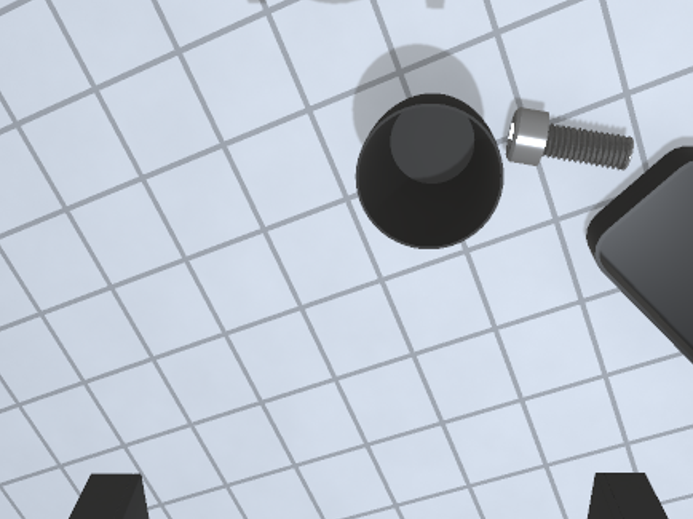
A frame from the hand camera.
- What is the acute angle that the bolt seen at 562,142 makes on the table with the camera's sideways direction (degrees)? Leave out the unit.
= 8
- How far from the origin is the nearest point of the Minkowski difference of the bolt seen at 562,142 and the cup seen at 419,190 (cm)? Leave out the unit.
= 1.3
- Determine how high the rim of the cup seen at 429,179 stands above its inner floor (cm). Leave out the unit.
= 8.6
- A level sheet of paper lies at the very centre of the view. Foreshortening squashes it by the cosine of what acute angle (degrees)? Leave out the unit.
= 22
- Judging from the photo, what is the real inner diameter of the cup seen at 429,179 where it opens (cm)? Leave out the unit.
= 7.1
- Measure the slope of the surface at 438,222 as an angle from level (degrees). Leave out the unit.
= 85
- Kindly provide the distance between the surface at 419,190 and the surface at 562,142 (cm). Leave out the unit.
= 8.7
